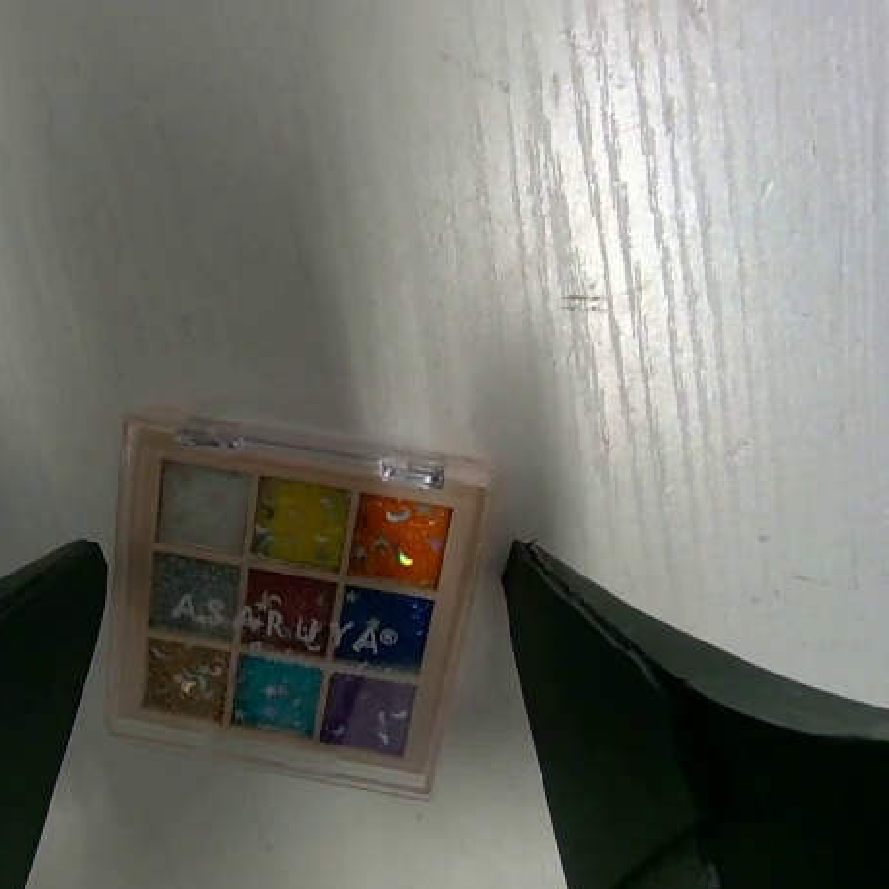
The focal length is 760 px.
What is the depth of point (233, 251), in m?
0.139
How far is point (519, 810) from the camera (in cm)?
16.6
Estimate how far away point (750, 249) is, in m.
0.130
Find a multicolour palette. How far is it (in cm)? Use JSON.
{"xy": [294, 571], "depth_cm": 15.1}
